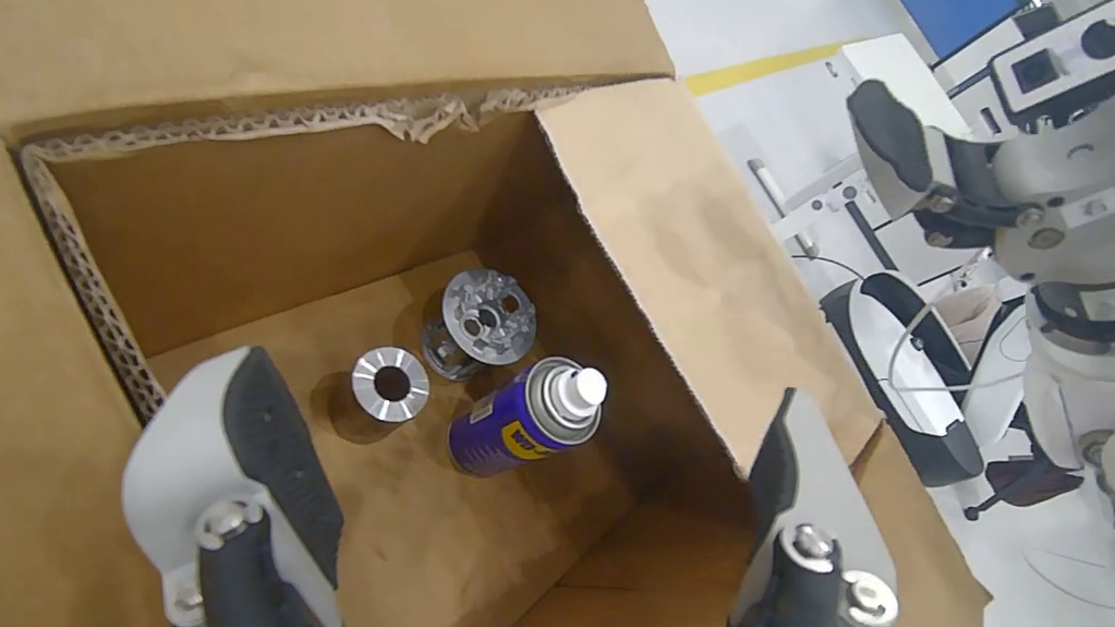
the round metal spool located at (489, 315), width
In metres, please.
0.067m
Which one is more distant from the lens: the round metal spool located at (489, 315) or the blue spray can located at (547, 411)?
the round metal spool
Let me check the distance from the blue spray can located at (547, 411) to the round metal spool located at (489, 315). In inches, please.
3.5in
